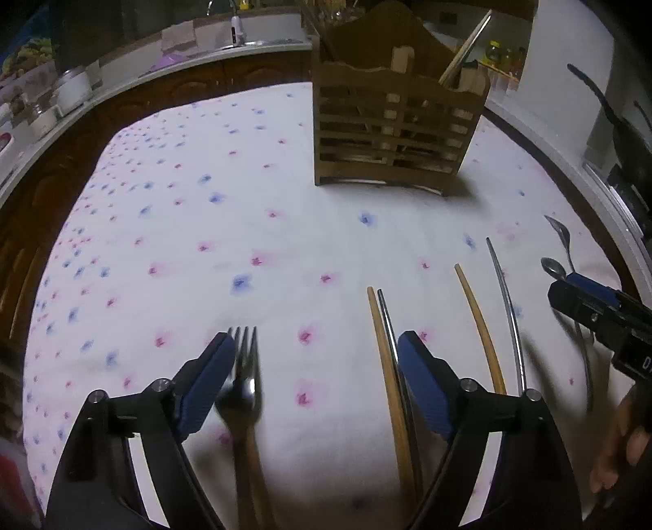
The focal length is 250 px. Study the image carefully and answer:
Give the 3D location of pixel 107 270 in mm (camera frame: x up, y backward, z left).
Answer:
(-2, -168, 183)

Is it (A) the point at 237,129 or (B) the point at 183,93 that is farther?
(B) the point at 183,93

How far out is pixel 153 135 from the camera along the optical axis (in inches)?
12.47

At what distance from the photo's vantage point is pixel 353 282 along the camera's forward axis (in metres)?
0.168

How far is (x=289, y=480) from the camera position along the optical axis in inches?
3.84

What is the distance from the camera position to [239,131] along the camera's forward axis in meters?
0.297

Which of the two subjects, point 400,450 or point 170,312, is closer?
point 400,450

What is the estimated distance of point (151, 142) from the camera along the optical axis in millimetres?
303

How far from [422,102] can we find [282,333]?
0.653ft

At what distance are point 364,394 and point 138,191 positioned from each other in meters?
0.296

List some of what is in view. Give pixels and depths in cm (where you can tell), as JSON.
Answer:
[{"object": "flowered tablecloth", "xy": [203, 228], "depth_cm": 19.4}, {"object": "fork", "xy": [242, 367], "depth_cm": 13.4}, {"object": "metal chopstick", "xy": [402, 382]}, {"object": "pan", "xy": [632, 151]}, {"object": "wooden utensil holder", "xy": [395, 122], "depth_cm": 17.2}]

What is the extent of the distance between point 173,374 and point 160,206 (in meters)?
0.166

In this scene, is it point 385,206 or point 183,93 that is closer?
point 385,206

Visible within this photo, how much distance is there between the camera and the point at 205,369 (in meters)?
0.084

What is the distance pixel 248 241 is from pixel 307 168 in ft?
0.353

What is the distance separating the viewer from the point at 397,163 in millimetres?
209

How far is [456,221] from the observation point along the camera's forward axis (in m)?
0.206

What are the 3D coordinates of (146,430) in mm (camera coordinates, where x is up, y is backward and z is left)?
(-47, -49, 48)
